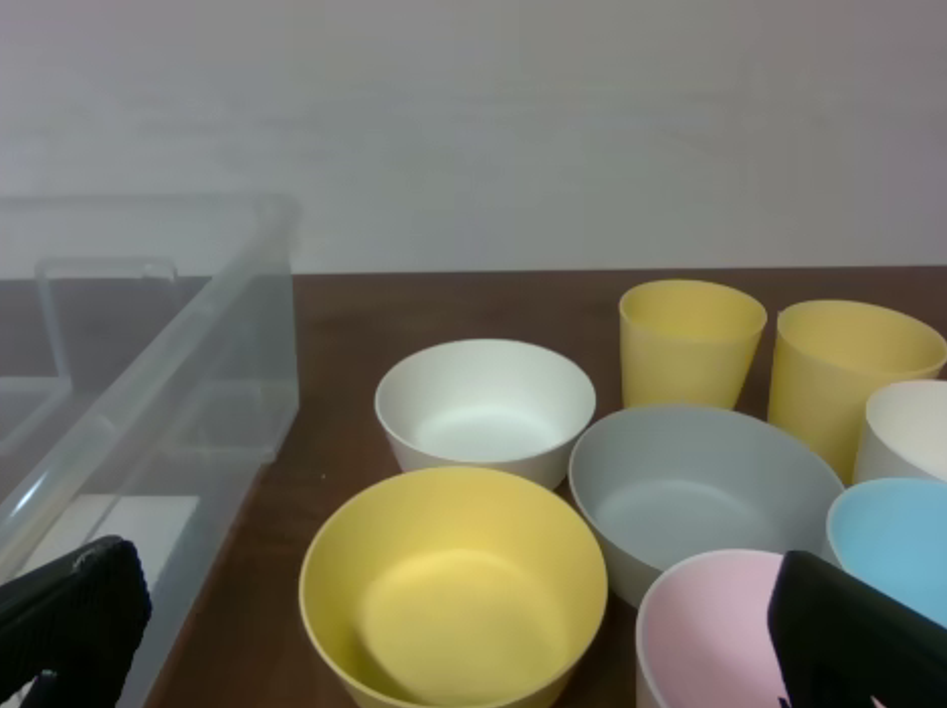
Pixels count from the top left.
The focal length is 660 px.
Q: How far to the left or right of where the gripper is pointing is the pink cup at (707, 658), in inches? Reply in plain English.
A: The side offset from the fingertips to the pink cup at (707, 658) works out to 3.5 inches to the right.
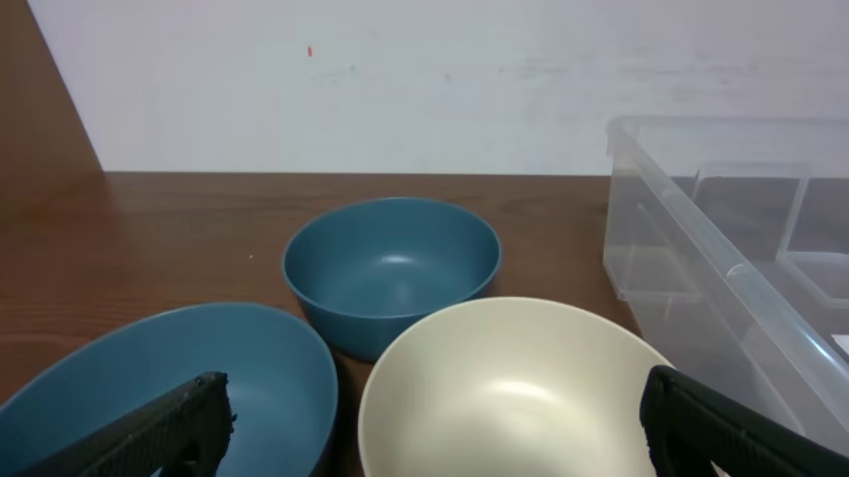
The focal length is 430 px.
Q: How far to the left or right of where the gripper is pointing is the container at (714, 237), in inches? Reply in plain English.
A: The side offset from the fingertips to the container at (714, 237) works out to 5.4 inches to the right.
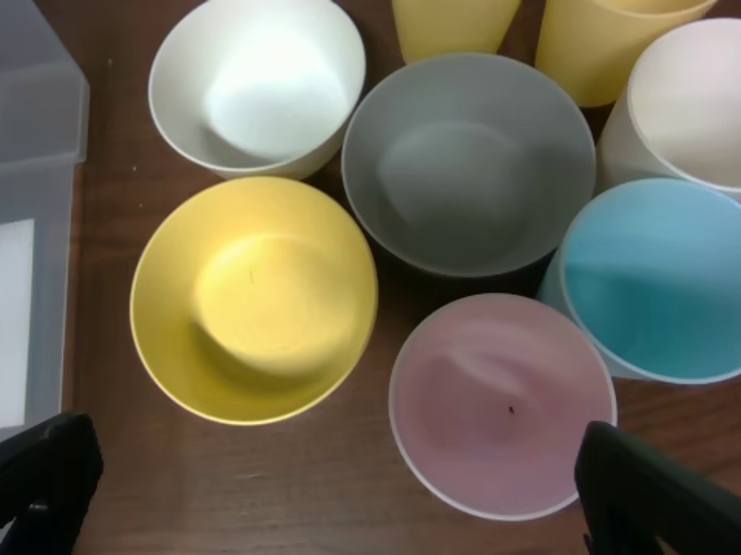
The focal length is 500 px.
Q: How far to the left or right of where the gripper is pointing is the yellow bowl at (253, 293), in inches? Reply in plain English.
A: The side offset from the fingertips to the yellow bowl at (253, 293) works out to 1.7 inches to the left.
